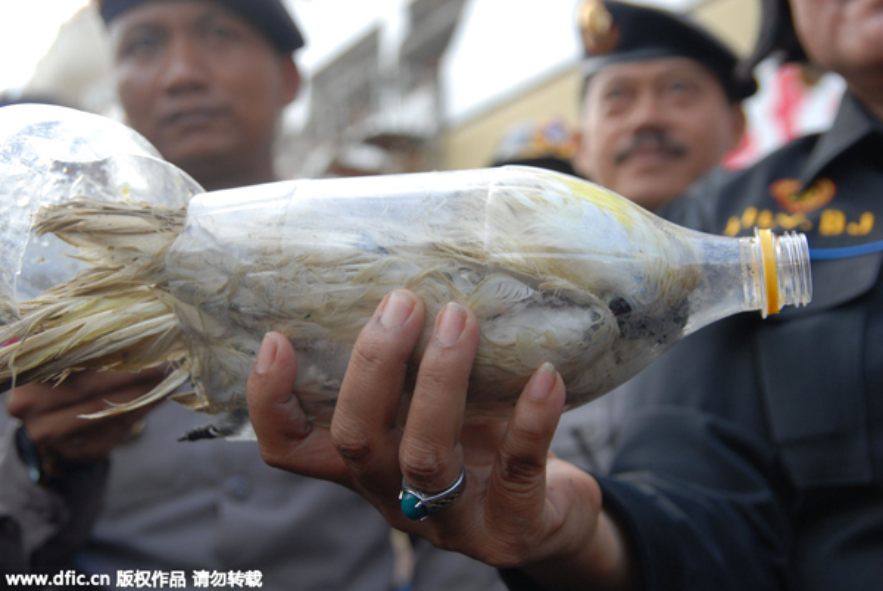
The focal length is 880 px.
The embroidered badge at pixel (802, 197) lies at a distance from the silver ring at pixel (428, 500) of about 329 millimeters.
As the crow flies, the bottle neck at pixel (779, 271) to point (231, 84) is 456 millimeters.
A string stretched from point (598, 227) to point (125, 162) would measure 205 millimeters.
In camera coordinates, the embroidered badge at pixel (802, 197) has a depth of 543 millimeters.
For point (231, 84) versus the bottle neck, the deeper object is point (231, 84).
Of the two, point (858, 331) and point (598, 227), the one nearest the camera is point (598, 227).
